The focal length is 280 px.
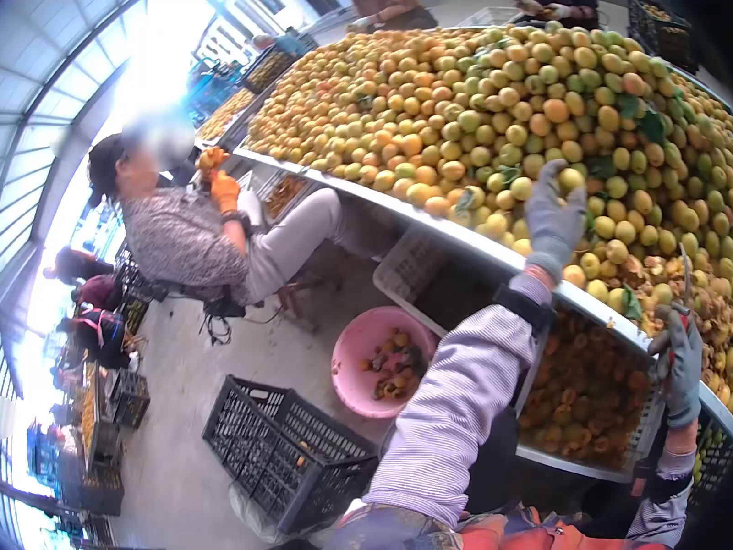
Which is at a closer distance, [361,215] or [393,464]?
[393,464]

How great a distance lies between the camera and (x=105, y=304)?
1909 millimetres

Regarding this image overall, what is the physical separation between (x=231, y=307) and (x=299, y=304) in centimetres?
38.6

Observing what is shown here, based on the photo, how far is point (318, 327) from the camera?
3.667 feet

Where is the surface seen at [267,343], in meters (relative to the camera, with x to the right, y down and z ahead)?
(-0.463, 0.324, 1.236)

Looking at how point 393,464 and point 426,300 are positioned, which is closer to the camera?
point 393,464

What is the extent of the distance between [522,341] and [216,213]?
811mm

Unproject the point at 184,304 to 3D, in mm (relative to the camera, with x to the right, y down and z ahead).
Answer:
(-1353, 224, 1780)

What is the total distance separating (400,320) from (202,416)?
122.0 centimetres

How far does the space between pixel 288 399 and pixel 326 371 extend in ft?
0.662

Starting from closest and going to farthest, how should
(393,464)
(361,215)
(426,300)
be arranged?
(393,464) < (361,215) < (426,300)

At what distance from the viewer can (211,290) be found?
747 millimetres

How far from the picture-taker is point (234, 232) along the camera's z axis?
0.719 meters

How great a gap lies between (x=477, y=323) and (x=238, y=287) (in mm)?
712

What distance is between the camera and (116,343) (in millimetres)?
1620

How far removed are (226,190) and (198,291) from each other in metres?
0.315

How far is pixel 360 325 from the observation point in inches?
36.54

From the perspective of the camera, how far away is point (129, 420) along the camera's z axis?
4.530 feet

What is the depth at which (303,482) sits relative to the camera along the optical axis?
0.520 metres

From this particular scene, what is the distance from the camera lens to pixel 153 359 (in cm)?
170.2

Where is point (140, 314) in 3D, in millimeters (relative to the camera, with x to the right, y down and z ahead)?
(-2260, 407, 2135)

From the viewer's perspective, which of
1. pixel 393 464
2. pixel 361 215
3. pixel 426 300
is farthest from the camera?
pixel 426 300
